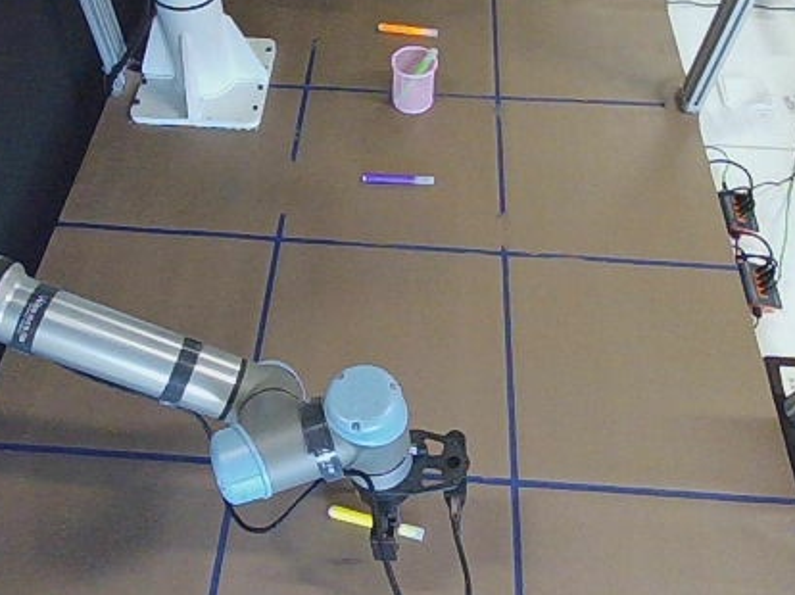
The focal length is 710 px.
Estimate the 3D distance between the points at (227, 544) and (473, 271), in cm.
58.1
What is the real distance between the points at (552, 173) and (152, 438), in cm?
84.8
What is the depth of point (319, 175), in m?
1.342
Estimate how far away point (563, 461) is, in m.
1.025
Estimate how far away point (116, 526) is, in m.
0.973
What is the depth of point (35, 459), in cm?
102.8
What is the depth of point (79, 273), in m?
1.209
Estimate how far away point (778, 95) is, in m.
1.621
